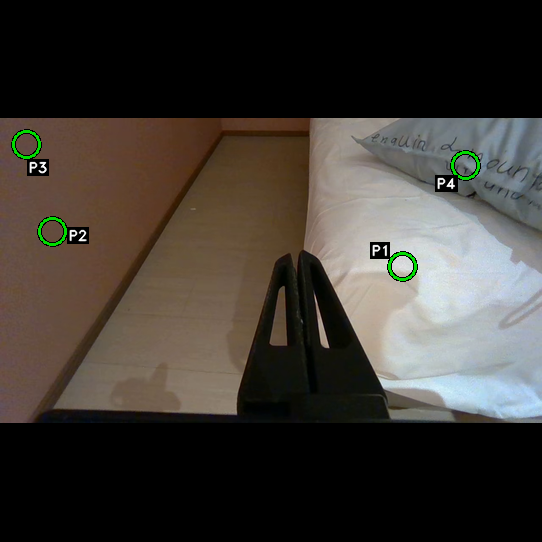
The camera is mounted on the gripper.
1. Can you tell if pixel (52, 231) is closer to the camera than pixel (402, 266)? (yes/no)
no
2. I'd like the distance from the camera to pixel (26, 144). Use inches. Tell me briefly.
The distance between the lens and pixel (26, 144) is 26.5 inches.
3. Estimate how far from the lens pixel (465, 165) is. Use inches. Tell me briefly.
The depth of pixel (465, 165) is 15.4 inches.
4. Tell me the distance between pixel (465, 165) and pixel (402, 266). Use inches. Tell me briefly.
The actual distance between pixel (465, 165) and pixel (402, 266) is close to 7.0 inches.
